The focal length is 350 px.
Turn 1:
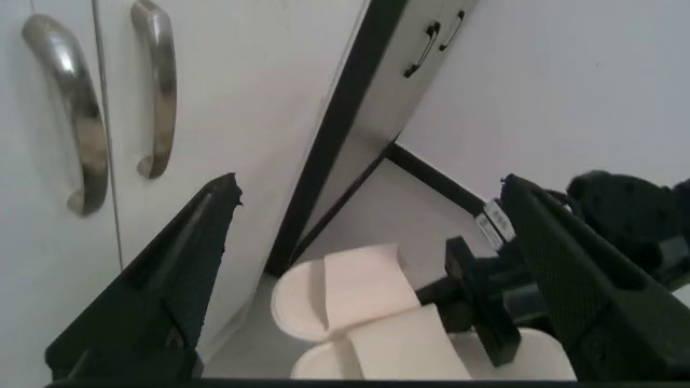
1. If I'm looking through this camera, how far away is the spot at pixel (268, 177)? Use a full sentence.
Measured from the camera, the spot at pixel (268, 177) is 428 mm away.
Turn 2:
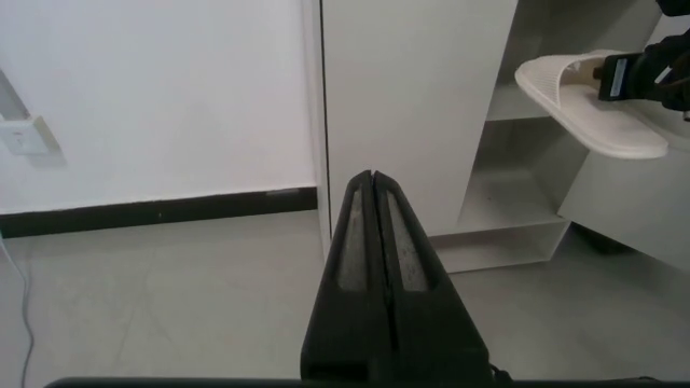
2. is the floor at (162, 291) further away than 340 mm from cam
Yes
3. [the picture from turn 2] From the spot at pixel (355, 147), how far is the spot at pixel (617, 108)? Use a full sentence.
The Euclidean distance from the spot at pixel (355, 147) to the spot at pixel (617, 108) measures 333 mm.
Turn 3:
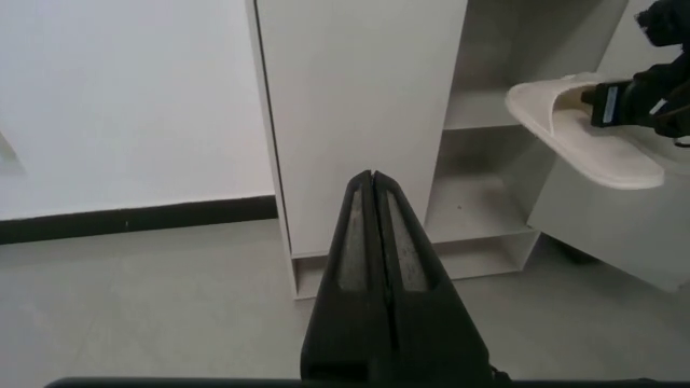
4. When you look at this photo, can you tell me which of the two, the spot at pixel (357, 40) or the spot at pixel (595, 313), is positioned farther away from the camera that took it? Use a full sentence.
Comparing how far the spot at pixel (357, 40) and the spot at pixel (595, 313) are from the camera, the farther is the spot at pixel (595, 313).
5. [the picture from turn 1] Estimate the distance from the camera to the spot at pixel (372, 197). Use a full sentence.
The distance between the lens and the spot at pixel (372, 197) is 1279 mm.
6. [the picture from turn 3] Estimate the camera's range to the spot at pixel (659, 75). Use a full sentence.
The camera depth at the spot at pixel (659, 75) is 327 mm.
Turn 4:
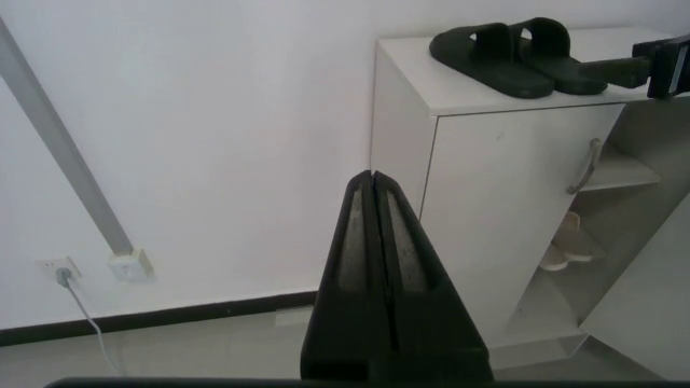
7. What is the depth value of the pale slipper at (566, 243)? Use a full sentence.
In camera coordinates, the pale slipper at (566, 243) has a depth of 842 mm.
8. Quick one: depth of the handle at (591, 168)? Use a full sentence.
The handle at (591, 168) is at a depth of 504 mm.
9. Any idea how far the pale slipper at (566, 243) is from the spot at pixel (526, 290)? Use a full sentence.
From the pale slipper at (566, 243) to the spot at pixel (526, 290) it is 219 mm.
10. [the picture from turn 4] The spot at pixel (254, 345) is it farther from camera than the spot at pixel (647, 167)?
Yes
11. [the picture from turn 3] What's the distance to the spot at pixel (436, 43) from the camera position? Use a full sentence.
Looking through the camera, the spot at pixel (436, 43) is about 463 mm away.
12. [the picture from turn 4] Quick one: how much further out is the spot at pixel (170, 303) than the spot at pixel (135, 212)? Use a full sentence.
The range offset of the spot at pixel (170, 303) beyond the spot at pixel (135, 212) is 201 mm.
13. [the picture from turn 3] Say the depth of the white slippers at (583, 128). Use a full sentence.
The z-distance from the camera to the white slippers at (583, 128) is 400 mm.
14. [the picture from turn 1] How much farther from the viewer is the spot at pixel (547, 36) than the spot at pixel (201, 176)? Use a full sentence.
Along the depth axis, the spot at pixel (547, 36) lies beyond the spot at pixel (201, 176) by 703 mm.
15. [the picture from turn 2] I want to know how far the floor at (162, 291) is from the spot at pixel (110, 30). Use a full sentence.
distance from the floor at (162, 291) to the spot at pixel (110, 30) is roughly 543 mm
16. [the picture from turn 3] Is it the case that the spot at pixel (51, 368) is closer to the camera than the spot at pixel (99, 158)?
Yes
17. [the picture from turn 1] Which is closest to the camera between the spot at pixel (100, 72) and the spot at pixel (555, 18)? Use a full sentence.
Between the spot at pixel (100, 72) and the spot at pixel (555, 18), the one closer to the camera is the spot at pixel (100, 72).
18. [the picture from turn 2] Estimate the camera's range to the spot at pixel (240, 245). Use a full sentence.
From where the picture was taken, the spot at pixel (240, 245) is about 870 mm away.
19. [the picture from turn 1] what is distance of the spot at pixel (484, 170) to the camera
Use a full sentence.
Seen from the camera, the spot at pixel (484, 170) lies at a depth of 1271 mm.
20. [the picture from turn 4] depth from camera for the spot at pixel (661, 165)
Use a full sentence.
The camera is separated from the spot at pixel (661, 165) by 673 mm.
